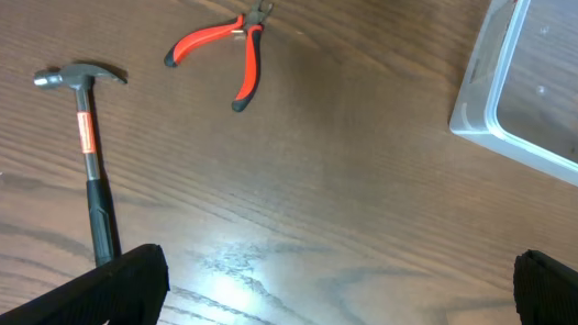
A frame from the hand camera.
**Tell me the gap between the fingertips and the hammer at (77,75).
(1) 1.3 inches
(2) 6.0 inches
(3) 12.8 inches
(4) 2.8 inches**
3

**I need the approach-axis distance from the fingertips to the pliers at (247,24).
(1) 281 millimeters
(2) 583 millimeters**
1

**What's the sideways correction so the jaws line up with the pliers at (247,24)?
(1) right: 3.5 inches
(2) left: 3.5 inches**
2

